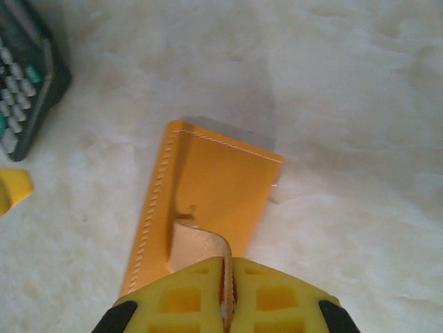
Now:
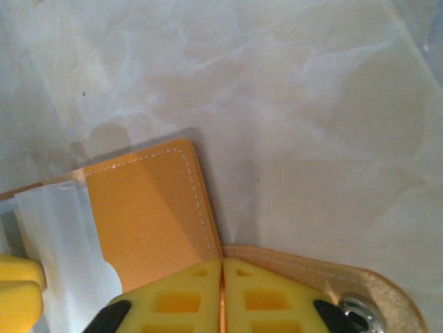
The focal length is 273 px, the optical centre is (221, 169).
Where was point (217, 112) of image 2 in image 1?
[355, 179]
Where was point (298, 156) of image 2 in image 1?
[399, 219]
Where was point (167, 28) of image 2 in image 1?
[336, 120]
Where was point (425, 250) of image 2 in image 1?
out of view
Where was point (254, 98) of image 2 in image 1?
[382, 180]
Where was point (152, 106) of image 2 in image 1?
[307, 160]
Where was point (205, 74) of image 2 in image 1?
[354, 156]
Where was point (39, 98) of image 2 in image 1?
[204, 119]
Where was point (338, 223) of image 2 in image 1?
[412, 261]
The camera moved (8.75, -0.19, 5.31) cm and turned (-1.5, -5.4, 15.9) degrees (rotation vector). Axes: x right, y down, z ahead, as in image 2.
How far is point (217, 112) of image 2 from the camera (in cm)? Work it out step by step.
In image 1: (355, 179)
Lens distortion: small
Corrected for the turn = (355, 179) rotated by (1.5, 5.4, -15.9) degrees = (385, 129)
Parallax in x = 385 − 217 = 168 px
Pixels from centre = 385 − 221 = 164 px
Depth = (focal length × move right − pixels from centre × move ahead) ÷ parallax = (273 × 8.75 − 164 × 5.31) ÷ 168 = (2388.75 − 870.84) ÷ 168 = 1517.91 ÷ 168 = 9.0 cm
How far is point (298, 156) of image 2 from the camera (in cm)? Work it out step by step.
In image 1: (399, 219)
Lens distortion: small
Corrected for the turn = (399, 219) rotated by (1.5, 5.4, -15.9) degrees = (444, 157)
Parallax in x = 444 − 298 = 146 px
Pixels from centre = 444 − 221 = 223 px
Depth = (focal length × move right − pixels from centre × move ahead) ÷ parallax = (273 × 8.75 − 223 × 5.31) ÷ 146 = (2388.75 − 1184.13) ÷ 146 = 1204.62 ÷ 146 = 8.3 cm
